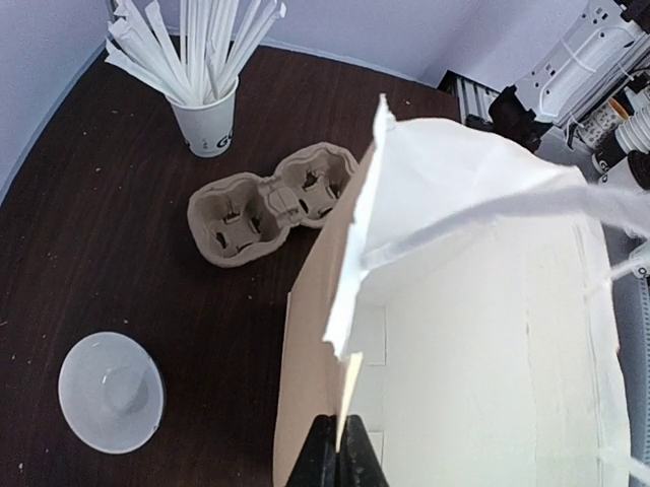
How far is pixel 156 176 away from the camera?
1.343 ft

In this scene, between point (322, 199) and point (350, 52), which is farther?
point (350, 52)

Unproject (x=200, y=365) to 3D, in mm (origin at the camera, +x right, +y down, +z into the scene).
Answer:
(-145, 122, 340)

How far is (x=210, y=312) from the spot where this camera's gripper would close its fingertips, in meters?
0.304

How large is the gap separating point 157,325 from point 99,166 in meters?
0.251

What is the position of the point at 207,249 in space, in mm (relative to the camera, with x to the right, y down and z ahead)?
(-133, -5, 342)

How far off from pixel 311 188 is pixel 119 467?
16.37 inches

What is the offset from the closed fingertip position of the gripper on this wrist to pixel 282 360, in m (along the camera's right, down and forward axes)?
(-0.052, 0.053, 0.232)

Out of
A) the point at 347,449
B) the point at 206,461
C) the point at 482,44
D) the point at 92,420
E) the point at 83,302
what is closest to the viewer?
the point at 347,449

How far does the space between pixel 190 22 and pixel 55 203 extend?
0.995 ft

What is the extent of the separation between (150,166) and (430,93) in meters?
0.491

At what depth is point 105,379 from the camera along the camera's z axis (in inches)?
11.46

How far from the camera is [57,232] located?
1.157 ft

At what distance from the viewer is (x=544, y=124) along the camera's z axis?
1.272 ft

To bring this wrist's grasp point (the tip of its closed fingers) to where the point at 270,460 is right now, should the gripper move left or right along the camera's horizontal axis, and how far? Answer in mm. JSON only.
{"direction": "left", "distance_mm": 69}

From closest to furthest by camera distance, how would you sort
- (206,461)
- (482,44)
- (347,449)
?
(347,449) < (206,461) < (482,44)

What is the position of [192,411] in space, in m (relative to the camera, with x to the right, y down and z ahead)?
(-0.152, 0.170, 0.320)

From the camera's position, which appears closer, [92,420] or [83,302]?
[92,420]

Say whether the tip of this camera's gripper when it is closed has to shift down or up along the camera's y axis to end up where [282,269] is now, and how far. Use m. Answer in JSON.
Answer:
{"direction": "up", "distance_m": 0.035}

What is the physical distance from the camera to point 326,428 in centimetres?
8.2

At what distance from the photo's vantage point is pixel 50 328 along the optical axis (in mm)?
311

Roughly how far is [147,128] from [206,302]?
0.284m

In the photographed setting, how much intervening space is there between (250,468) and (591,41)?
610mm

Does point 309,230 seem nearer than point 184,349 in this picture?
No

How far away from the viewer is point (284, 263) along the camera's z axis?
40.1 cm

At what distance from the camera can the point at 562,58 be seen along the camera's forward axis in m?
0.306

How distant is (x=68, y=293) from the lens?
0.331m
